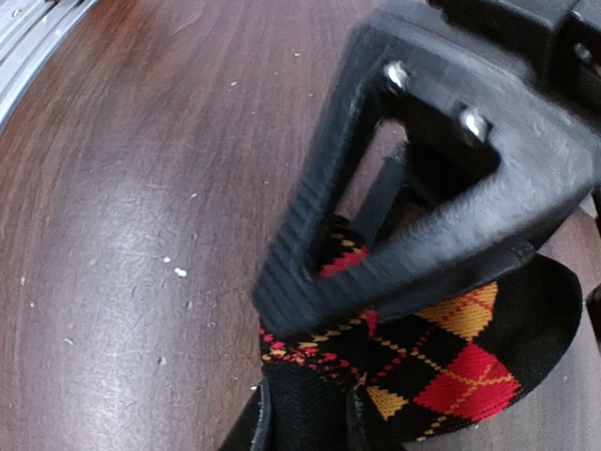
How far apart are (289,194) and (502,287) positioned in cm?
10.3

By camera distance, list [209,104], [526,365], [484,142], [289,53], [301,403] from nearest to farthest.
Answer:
1. [484,142]
2. [301,403]
3. [526,365]
4. [209,104]
5. [289,53]

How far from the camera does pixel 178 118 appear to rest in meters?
0.138

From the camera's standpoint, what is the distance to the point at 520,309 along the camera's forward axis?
0.116 metres

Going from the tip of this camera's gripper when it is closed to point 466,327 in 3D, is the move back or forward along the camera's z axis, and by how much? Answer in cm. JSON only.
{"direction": "forward", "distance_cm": 2.4}

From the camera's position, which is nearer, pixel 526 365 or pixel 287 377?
pixel 287 377

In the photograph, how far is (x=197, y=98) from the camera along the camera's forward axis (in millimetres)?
145

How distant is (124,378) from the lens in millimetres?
88

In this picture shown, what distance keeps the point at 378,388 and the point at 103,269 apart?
109 millimetres

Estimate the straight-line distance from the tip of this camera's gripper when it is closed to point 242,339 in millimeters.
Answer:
30

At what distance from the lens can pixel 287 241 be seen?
0.075m

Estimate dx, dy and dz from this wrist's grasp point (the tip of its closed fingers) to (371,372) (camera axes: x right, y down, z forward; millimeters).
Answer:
(21, -3, 9)

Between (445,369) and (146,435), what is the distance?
0.112 meters

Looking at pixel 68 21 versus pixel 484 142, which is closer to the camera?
pixel 484 142

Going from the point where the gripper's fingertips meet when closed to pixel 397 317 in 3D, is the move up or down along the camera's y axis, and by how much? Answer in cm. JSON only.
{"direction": "up", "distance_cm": 2.3}

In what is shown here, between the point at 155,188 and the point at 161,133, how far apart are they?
0.097 feet

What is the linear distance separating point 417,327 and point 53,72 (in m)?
0.238

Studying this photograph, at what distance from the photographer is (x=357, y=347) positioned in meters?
0.082

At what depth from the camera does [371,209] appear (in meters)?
0.117

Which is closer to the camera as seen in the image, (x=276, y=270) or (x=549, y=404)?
(x=276, y=270)

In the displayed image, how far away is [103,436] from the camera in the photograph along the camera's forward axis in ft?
0.252

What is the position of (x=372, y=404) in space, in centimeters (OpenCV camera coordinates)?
(1.8, 4.8, 7.4)

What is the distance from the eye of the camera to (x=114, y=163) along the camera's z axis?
4.78 inches

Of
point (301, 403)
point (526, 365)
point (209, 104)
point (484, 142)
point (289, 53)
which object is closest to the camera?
point (484, 142)

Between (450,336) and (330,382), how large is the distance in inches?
2.53

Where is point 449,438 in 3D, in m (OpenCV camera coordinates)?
(0.058, 0.086, 0.099)

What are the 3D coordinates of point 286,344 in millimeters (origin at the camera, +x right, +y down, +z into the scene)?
(-5, 32, 79)
